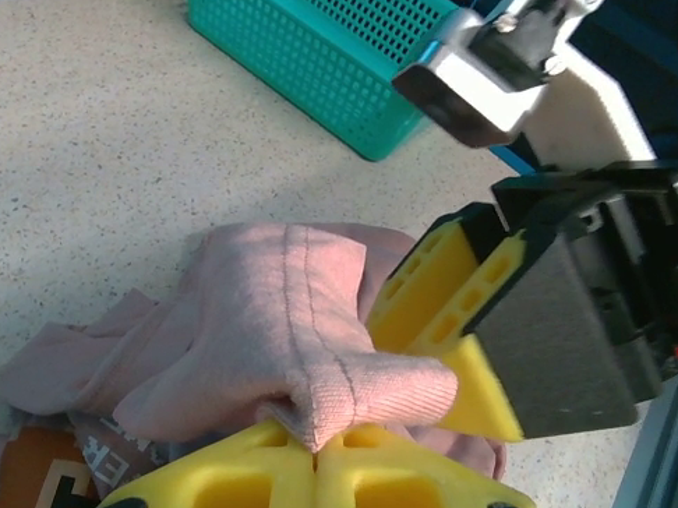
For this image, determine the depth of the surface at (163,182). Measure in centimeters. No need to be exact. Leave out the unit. 44
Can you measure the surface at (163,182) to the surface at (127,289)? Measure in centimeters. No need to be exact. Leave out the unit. 11
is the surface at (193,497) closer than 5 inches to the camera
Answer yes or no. yes
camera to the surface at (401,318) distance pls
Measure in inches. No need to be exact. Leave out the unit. 8
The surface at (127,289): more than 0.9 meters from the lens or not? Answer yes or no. no
